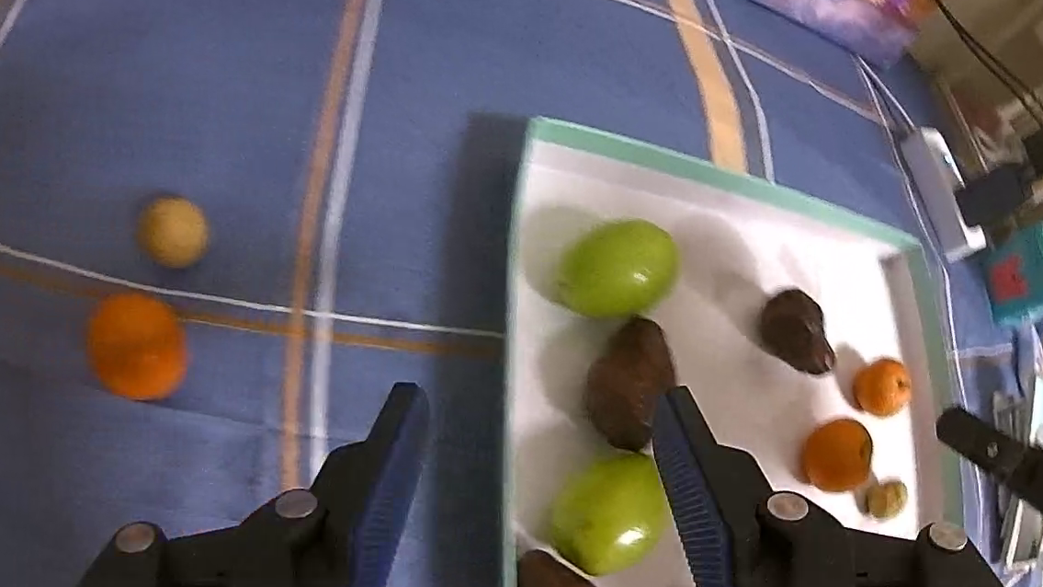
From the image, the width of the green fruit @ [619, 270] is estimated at 0.049 m.
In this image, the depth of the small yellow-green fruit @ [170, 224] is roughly 0.165 m.
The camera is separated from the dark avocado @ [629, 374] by 0.198 m.
